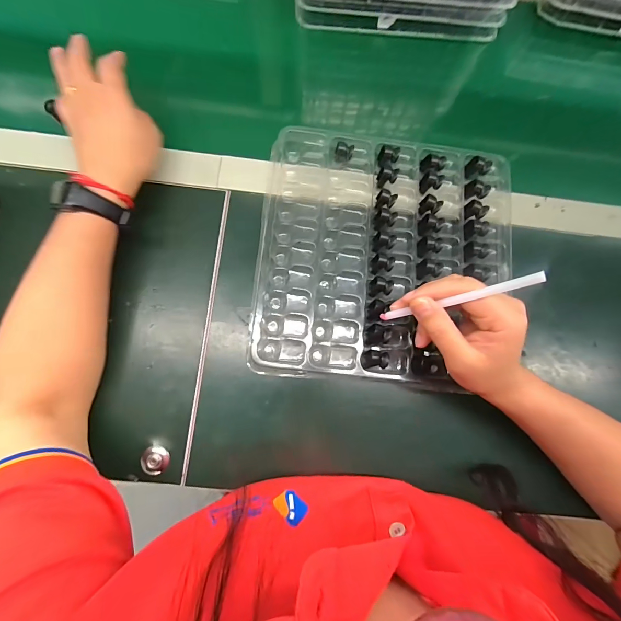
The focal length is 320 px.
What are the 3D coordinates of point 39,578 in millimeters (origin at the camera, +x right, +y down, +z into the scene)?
(-135, 134, 159)

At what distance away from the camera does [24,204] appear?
36.6 cm

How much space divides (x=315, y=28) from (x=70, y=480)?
1.785 feet

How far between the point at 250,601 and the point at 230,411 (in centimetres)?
17.3

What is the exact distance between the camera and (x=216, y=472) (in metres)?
0.297

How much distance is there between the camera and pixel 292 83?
20.79 inches

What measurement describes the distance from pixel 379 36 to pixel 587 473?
0.551 meters

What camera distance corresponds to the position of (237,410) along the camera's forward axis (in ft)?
1.017

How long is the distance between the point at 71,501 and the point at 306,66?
578mm

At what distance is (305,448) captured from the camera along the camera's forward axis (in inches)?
11.99

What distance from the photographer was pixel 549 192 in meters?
0.804

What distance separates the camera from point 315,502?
9.55 inches

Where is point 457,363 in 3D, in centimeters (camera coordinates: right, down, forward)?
(10.9, 3.9, 23.7)

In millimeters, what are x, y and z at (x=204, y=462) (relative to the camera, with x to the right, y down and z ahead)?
(-99, 142, 298)

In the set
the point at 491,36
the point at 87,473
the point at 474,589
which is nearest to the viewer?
the point at 474,589

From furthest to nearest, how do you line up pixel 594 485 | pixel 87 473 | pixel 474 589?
pixel 594 485 > pixel 87 473 > pixel 474 589

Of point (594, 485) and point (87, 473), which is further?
point (594, 485)

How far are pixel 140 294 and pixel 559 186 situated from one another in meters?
0.946

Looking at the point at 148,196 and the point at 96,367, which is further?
the point at 148,196

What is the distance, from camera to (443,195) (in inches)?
13.97

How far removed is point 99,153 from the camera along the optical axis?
28.8 centimetres

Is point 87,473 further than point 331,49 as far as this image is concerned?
No

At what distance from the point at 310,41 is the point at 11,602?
60.0 cm
